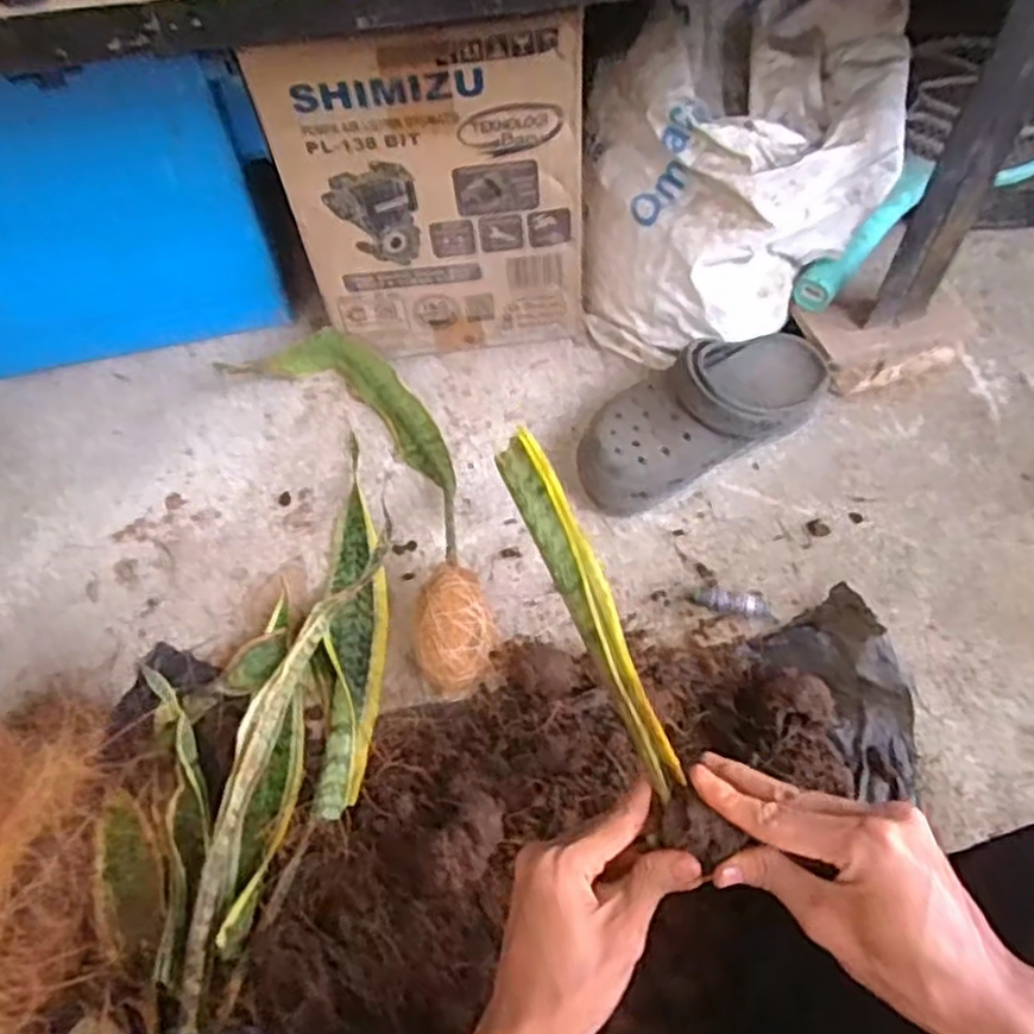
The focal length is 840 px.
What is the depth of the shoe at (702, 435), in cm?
72.3
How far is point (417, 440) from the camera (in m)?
0.69
